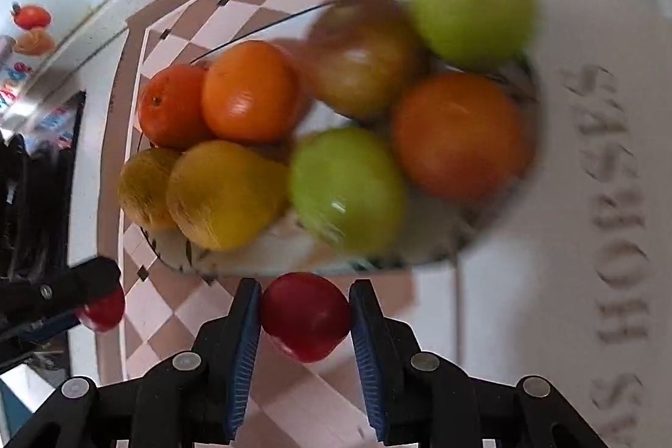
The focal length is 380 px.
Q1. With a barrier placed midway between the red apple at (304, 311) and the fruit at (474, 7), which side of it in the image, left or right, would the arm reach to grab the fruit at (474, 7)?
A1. right

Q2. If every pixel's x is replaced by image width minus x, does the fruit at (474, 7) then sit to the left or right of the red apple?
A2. left

